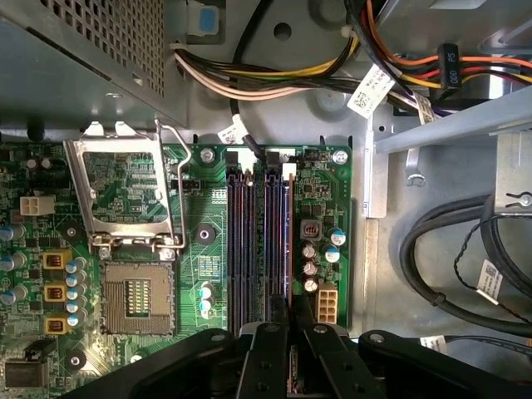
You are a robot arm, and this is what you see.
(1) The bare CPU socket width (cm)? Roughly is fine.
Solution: 4
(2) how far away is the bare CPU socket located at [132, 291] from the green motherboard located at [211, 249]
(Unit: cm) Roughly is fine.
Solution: 5
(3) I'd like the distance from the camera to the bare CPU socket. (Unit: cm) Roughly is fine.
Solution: 18
